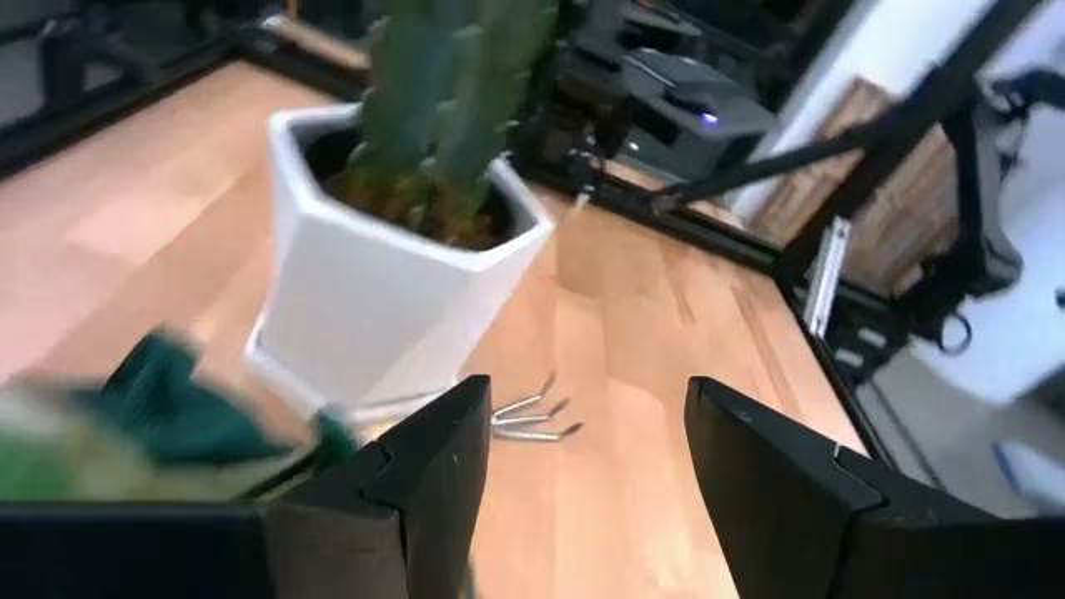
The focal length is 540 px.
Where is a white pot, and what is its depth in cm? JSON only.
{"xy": [386, 300], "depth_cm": 24.3}
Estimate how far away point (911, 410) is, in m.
2.343
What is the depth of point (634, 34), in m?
1.165
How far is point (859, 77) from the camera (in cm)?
289.1
